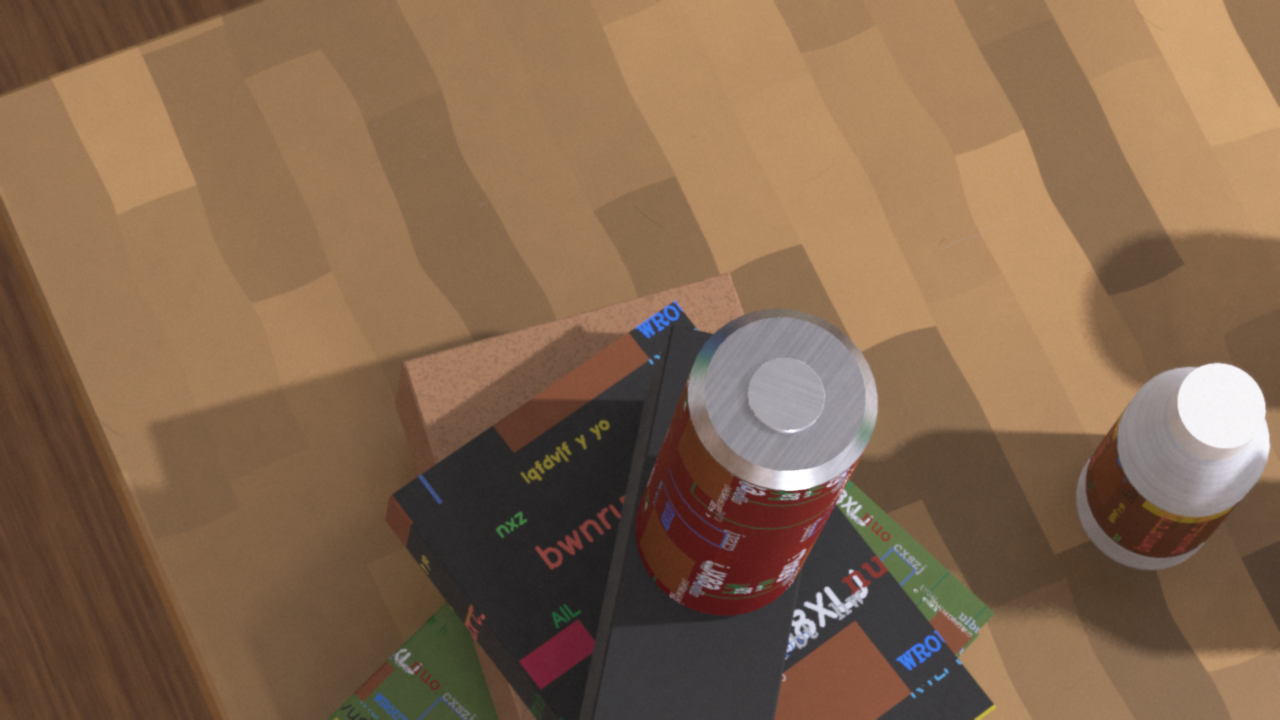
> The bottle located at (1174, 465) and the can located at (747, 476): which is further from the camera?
The bottle
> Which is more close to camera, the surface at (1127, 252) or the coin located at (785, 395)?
The coin located at (785, 395)
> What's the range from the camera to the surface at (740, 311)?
1.32 m
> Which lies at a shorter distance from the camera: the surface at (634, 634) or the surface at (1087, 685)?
The surface at (634, 634)
